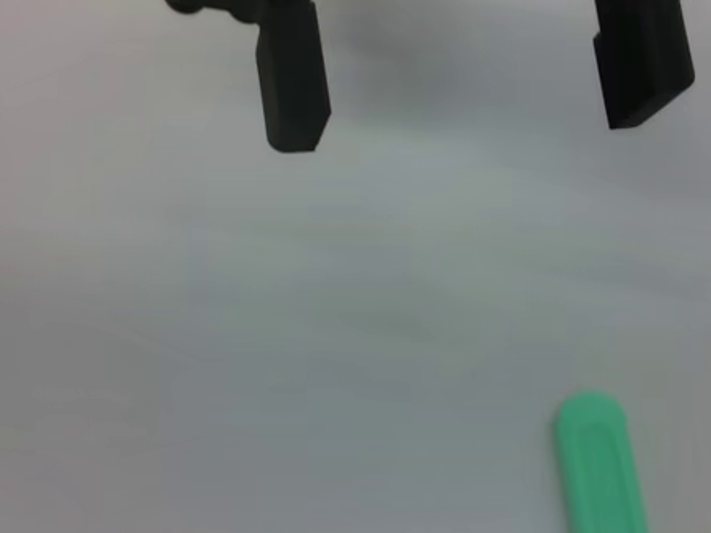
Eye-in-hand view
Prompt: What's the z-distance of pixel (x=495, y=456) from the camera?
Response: 212mm

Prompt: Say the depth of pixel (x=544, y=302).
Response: 229mm

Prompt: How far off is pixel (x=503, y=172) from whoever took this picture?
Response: 245mm

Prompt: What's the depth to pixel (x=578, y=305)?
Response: 228mm

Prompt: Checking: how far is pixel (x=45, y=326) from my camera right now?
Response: 227mm

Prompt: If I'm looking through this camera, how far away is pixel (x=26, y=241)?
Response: 237mm

